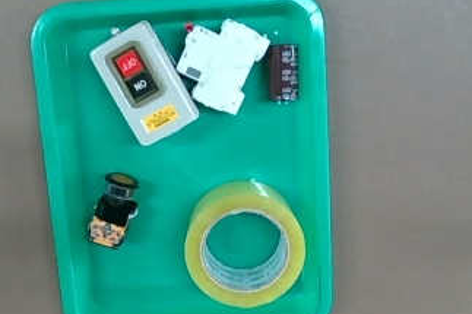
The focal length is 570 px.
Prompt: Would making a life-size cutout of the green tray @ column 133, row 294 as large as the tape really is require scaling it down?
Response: Yes

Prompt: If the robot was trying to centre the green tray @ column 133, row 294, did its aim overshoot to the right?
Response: Yes

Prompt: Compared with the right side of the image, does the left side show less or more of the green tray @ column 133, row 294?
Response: More

